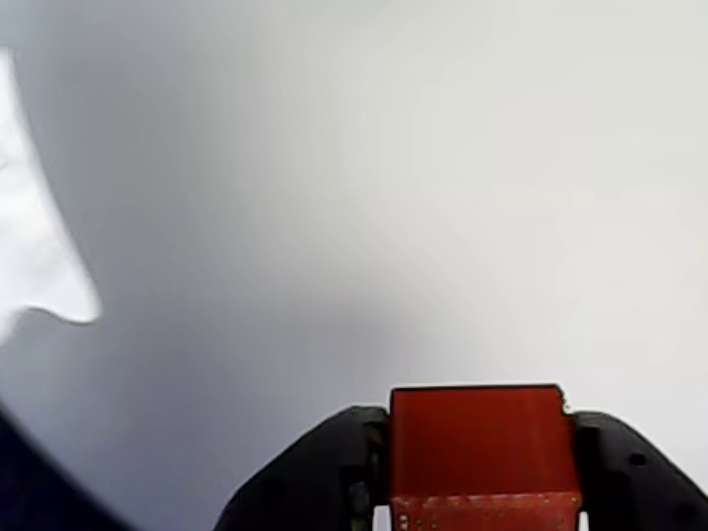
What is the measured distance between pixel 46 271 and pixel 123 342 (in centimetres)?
2.7

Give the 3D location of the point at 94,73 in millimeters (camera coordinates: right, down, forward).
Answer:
(-60, -43, 185)

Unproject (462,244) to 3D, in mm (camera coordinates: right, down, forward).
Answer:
(22, -4, 176)

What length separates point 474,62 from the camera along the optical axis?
166 millimetres

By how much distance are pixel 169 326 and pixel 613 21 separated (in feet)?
0.390

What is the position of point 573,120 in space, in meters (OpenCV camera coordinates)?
(0.042, -0.028, 0.164)

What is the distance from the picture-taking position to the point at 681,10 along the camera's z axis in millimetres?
152

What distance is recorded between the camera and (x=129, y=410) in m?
0.208

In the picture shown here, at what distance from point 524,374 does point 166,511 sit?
10.0 centimetres

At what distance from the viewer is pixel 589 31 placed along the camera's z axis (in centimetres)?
15.8

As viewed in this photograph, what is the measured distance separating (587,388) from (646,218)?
1.51 inches

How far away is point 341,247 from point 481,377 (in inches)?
1.59

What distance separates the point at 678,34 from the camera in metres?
0.153

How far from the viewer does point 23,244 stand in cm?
20.1

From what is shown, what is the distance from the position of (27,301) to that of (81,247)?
0.022 meters

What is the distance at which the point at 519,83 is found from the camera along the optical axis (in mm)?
164

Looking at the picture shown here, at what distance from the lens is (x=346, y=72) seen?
0.567 ft

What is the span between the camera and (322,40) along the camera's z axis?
0.172 m
